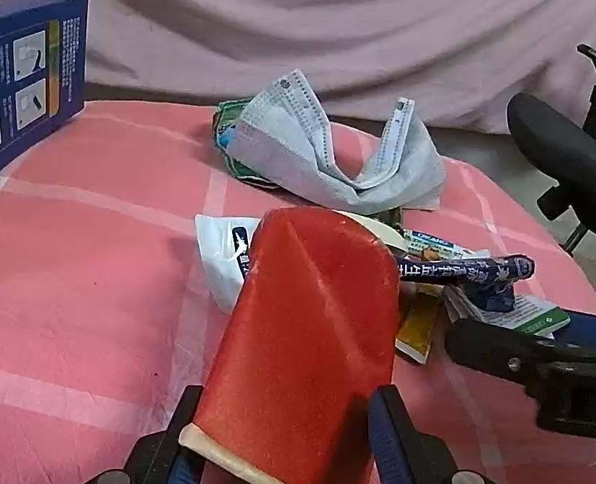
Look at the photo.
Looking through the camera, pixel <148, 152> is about 243 millimeters away.
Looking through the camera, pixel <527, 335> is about 151 millimeters away.
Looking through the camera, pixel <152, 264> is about 171 millimeters away.
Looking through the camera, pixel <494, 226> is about 329 millimeters away.
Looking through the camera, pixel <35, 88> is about 182 millimeters away.
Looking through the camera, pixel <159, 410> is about 123 millimeters away.
